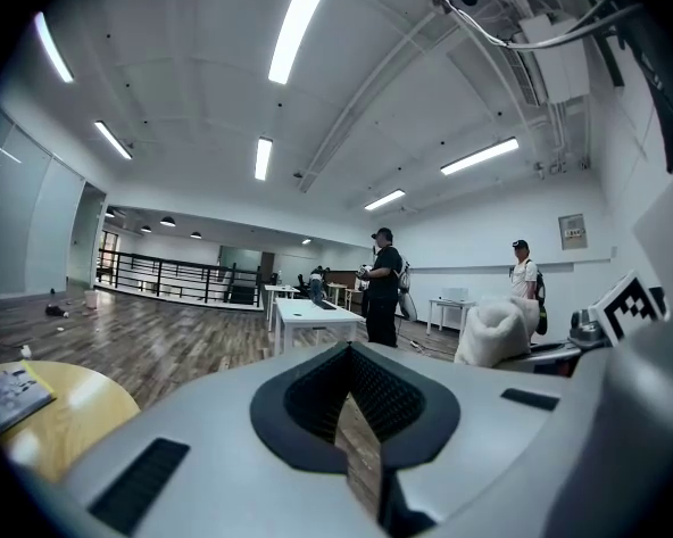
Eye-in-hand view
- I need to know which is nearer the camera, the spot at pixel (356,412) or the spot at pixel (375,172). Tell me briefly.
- It looks like the spot at pixel (356,412) is nearer.
